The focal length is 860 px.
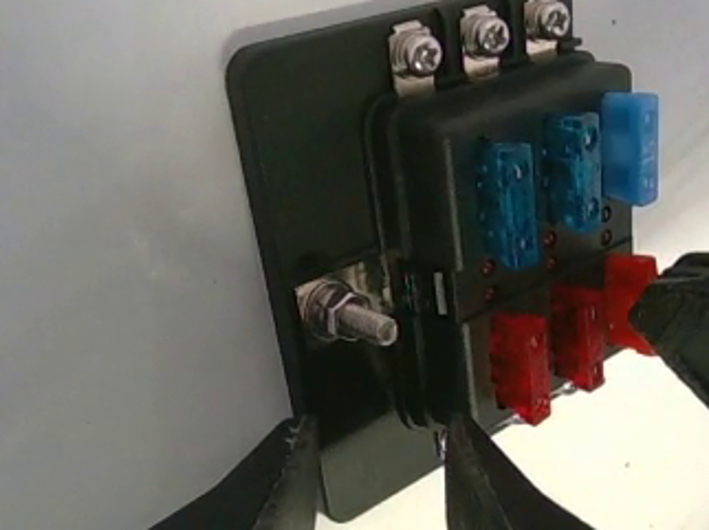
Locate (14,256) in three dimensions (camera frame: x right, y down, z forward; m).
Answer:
(-0.045, -0.001, 0.116)

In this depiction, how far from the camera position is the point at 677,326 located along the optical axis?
0.14 m

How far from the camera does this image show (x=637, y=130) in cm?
14.7

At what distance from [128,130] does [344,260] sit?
1.61 inches

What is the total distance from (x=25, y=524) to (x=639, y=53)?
14.9cm

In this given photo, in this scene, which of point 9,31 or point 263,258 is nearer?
point 9,31

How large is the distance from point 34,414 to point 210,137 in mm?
47

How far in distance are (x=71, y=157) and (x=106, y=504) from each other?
54mm

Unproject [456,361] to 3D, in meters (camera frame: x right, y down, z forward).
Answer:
(0.017, 0.016, 0.145)

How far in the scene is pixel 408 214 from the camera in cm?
14.1

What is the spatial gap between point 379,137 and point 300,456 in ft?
0.17

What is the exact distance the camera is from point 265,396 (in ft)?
0.48

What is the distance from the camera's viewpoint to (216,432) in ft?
0.47

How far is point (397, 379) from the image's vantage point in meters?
0.16

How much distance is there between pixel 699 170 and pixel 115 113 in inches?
5.72

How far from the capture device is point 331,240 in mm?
141

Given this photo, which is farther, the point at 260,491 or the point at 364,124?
the point at 364,124

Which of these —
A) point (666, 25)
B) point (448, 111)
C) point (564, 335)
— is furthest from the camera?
point (666, 25)

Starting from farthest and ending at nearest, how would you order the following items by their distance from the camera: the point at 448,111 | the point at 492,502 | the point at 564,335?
the point at 564,335 > the point at 448,111 > the point at 492,502

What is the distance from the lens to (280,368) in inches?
5.76

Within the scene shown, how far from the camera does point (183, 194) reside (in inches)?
5.08

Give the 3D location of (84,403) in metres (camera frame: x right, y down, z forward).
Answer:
(-0.040, 0.020, 0.127)
